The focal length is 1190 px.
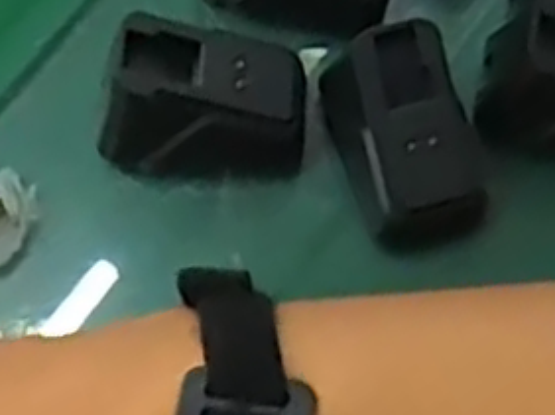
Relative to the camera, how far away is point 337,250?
0.401 meters

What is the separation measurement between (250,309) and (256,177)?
0.283ft

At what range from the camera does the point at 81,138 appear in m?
0.414

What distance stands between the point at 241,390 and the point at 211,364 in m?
0.011

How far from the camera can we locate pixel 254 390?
30.7 centimetres

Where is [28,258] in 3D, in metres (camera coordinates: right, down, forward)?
(-0.081, 0.017, 0.398)

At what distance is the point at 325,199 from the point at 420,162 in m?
0.041

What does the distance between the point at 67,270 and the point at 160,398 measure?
0.101 m

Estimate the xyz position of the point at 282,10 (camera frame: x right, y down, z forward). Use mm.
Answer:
(2, -69, 426)

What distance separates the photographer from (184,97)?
0.376m

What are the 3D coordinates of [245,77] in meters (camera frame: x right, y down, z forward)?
(-0.010, -0.042, 0.387)

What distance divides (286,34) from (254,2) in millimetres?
16

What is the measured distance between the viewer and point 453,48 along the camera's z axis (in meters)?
0.434

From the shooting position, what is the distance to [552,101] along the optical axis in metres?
0.399

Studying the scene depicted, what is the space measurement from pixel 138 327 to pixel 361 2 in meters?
0.151

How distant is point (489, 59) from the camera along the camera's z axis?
1.361 ft

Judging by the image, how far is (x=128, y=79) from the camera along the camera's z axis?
1.237ft

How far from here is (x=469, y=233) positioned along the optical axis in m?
0.398
